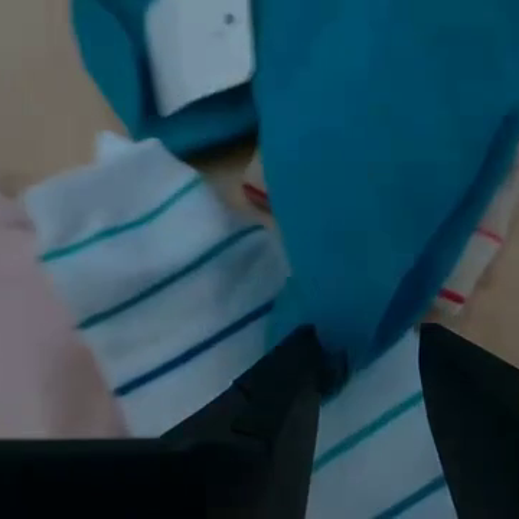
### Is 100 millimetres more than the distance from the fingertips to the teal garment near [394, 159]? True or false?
True

